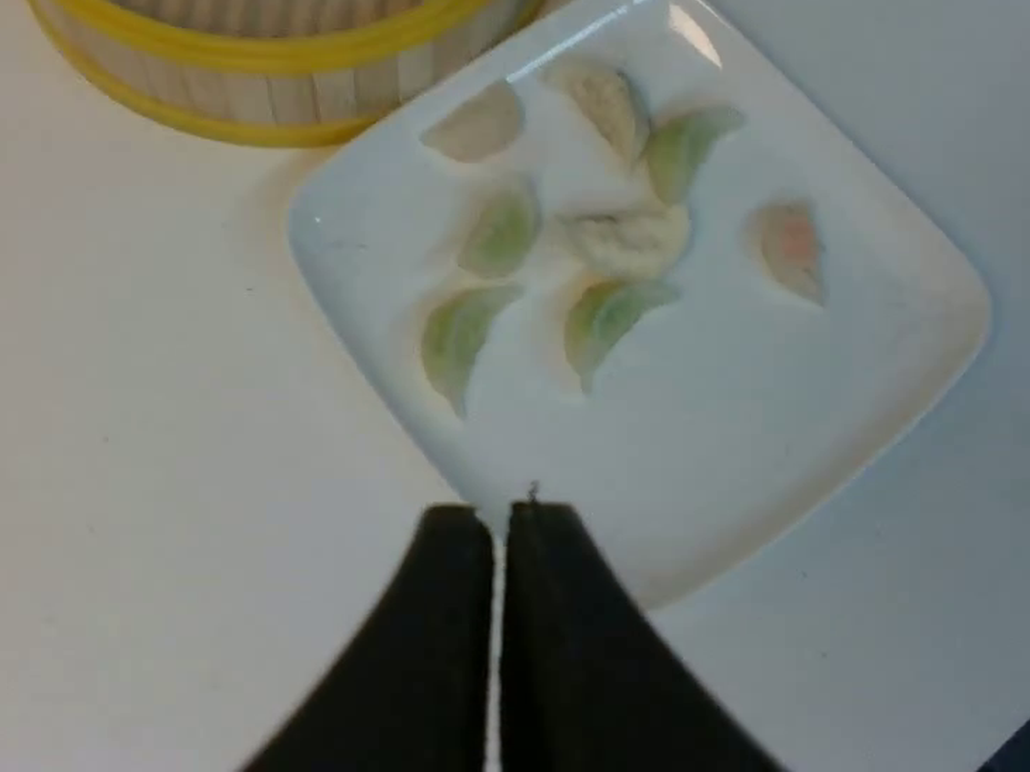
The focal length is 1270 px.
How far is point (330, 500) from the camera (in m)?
0.493
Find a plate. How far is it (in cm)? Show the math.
Pixel: (760, 386)
Edges: (461, 72), (817, 504)
Span in the image = sqrt((817 - 461)**2 + (504 - 72)**2) = 560 px
Physical span ~ 23.1 cm
Depth = focal length * physical span / span in the image = 1270 * 23.1 / 560 = 52.4 cm
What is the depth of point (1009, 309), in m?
0.539
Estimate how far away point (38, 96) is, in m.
0.561
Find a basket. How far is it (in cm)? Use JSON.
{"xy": [196, 9], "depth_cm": 54.3}
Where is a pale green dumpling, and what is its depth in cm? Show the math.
Pixel: (610, 309)
Edges: (569, 362), (642, 282)
Span in the image = sqrt((642 - 569)**2 + (362 - 282)**2) = 108 px
Physical span ~ 4.4 cm
Depth = focal length * physical span / span in the image = 1270 * 4.4 / 108 = 51.7 cm
